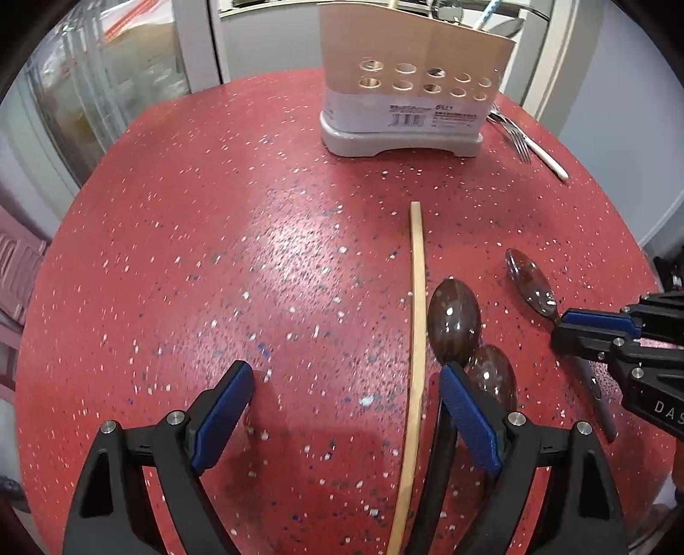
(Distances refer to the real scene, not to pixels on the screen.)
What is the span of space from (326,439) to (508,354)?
107 millimetres

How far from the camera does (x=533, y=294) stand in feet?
0.422

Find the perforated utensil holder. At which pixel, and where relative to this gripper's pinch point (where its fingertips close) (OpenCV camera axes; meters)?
[406, 86], offset (0.045, -0.185, 0.014)

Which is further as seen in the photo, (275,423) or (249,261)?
(249,261)

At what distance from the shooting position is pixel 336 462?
0.101m

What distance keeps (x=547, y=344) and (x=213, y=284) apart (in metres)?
0.208

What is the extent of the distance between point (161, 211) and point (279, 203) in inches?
4.22

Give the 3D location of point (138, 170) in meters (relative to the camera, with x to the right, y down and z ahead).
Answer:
(-0.239, -0.141, 0.211)

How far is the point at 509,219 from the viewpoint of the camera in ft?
0.572

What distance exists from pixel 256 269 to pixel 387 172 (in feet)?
0.413

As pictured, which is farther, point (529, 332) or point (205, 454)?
point (529, 332)

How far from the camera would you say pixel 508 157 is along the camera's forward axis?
8.76 inches

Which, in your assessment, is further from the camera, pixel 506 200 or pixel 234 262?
pixel 506 200

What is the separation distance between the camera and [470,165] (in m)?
0.206

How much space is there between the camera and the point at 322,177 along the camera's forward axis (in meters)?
0.187

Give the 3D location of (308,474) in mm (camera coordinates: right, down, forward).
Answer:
(-16, 83, 98)

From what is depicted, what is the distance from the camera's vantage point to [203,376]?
117mm

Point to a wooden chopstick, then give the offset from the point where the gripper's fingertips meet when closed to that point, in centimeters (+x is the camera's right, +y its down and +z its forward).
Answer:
[417,299], offset (3.9, -3.1, 0.7)

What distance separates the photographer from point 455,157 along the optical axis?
21.1 cm
